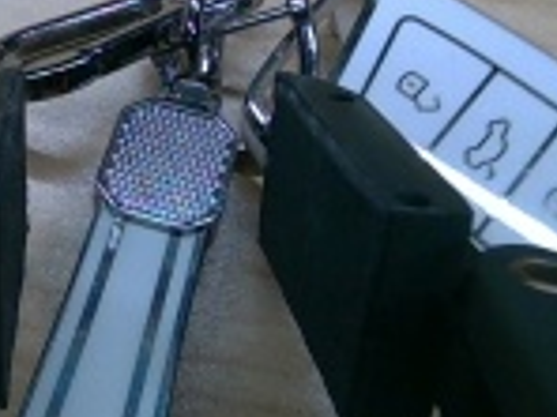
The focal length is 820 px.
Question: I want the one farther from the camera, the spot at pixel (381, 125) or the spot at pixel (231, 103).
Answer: the spot at pixel (231, 103)

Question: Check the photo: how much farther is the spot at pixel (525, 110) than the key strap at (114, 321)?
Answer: 2.1cm

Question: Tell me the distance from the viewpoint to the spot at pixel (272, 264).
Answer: 10.7cm

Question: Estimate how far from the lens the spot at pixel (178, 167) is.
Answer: 10.0cm

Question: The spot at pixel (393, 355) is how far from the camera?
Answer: 7.9cm

